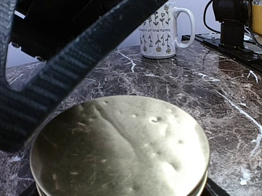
Judge whether the gold-lidded jar near column 119, row 157 lies more than 5 cm away from the camera. Answer in JSON. Answer: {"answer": true}
For point column 202, row 71 and point column 35, row 28, how much farther from the camera is the first (centimetres)? Answer in JSON. Answer: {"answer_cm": 21.4}
Please identify which of point column 222, row 124 and point column 8, row 23 is nearest the camera. Answer in JSON. Answer: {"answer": "point column 8, row 23"}
What's the depth of point column 6, row 29 in this frame (centimetres)? Answer in JSON. Answer: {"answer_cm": 3.4}
Of point column 71, row 133 and point column 238, row 97, which lies nearer to the camera? Answer in JSON. Answer: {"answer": "point column 71, row 133"}
So how far is point column 8, row 23 from point column 71, row 133 (centimetres)? Answer in JSON. Answer: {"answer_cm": 6.1}
I want to know how far point column 202, row 71 is from the gold-lidded jar near column 119, row 157. I need it in centimetres. Answer in JSON. Answer: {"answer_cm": 28.3}
